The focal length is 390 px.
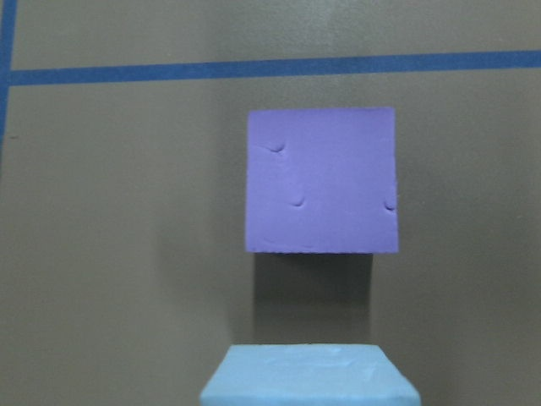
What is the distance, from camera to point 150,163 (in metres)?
0.232

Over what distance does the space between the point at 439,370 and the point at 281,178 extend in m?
0.136

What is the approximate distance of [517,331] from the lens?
20.3 centimetres

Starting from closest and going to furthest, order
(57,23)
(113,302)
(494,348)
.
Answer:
(494,348)
(113,302)
(57,23)

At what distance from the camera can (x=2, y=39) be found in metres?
0.250

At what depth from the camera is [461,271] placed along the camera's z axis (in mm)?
208

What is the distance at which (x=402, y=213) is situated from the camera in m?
0.214

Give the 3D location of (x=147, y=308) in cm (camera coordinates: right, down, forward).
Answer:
(-7.0, 6.1, 22.3)

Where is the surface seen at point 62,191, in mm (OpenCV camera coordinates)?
(-125, -6, 235)

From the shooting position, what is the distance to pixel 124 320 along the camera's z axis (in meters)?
0.223

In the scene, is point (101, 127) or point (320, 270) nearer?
point (320, 270)

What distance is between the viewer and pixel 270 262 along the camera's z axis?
0.717ft

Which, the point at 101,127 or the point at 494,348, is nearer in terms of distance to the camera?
the point at 494,348

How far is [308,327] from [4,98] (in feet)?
0.767

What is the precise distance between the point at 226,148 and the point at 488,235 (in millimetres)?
152

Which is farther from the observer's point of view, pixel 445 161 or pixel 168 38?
pixel 168 38

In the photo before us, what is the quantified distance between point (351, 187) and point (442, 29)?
130mm

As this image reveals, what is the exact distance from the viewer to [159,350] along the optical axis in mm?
220

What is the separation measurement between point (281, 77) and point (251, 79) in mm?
18

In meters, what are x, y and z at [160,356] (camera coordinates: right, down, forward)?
(-0.062, 0.087, 0.219)

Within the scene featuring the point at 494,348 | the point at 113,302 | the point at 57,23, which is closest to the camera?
the point at 494,348

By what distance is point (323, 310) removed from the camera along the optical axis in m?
0.213

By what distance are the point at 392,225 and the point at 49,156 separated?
205mm
